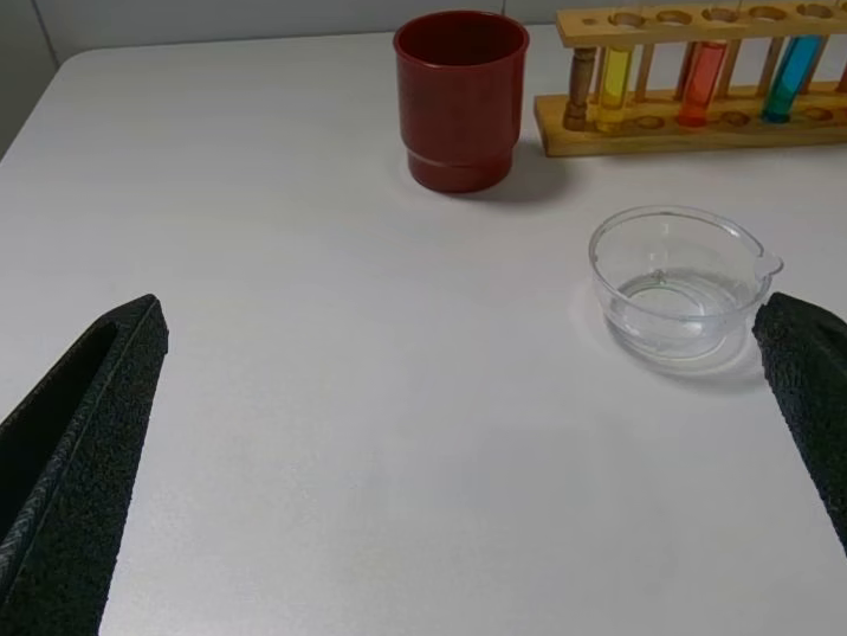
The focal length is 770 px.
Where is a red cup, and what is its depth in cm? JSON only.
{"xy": [458, 46], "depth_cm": 48.6}
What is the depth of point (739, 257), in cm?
41.5
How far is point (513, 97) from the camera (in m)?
0.452
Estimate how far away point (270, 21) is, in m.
0.664
